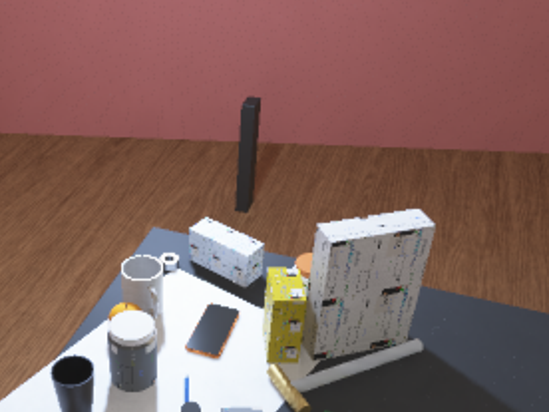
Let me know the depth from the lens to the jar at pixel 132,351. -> 1.18 meters
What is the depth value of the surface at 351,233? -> 1.24 meters
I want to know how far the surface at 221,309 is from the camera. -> 1.45 meters
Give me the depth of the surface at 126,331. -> 1.19 meters
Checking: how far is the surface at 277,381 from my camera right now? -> 1.27 meters
